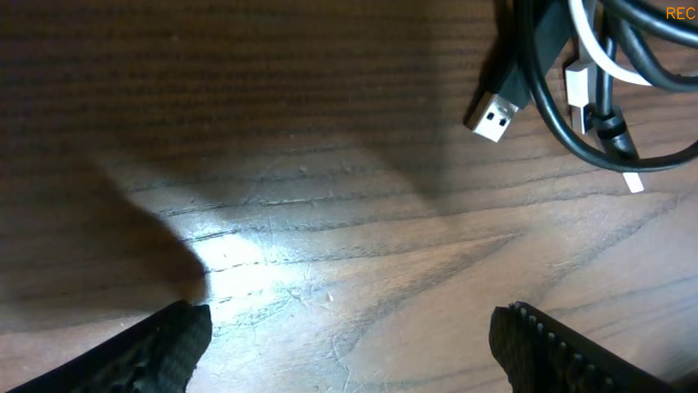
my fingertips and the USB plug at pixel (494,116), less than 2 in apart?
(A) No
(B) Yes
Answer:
A
